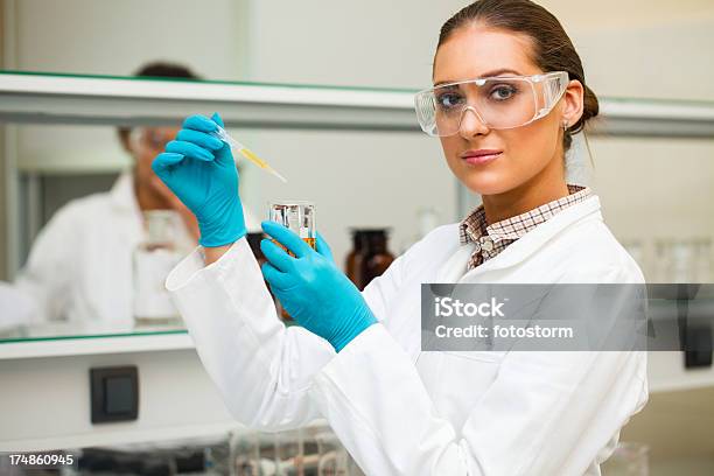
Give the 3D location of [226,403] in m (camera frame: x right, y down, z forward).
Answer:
(-0.19, 0.24, 1.14)

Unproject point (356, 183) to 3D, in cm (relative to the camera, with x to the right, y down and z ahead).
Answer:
(0, -19, 272)

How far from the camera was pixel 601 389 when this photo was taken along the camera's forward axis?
0.90 m

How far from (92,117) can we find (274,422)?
1.91ft

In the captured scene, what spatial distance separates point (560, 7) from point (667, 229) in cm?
110

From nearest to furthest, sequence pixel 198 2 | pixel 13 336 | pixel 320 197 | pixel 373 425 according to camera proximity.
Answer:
pixel 373 425
pixel 13 336
pixel 320 197
pixel 198 2

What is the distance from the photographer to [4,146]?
3648 millimetres

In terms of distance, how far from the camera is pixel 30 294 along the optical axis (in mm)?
2883

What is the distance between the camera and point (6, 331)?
4.58ft

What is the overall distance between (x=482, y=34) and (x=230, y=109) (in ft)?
1.74

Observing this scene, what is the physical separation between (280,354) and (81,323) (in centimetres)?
58

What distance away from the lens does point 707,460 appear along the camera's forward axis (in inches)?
63.9

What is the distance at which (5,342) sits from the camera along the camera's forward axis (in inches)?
49.4

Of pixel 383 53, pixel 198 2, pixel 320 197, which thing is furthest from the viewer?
pixel 198 2

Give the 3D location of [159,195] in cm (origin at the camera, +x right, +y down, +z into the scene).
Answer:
(-73, -16, 290)

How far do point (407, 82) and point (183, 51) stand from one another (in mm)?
1990

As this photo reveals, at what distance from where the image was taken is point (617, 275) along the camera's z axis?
942mm

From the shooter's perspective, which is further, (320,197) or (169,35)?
(169,35)

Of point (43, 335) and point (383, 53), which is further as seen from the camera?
point (383, 53)

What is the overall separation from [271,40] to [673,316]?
1.82 meters

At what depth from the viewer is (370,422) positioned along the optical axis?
2.96 ft

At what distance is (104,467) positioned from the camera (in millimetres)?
1364

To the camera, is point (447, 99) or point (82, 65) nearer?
point (447, 99)
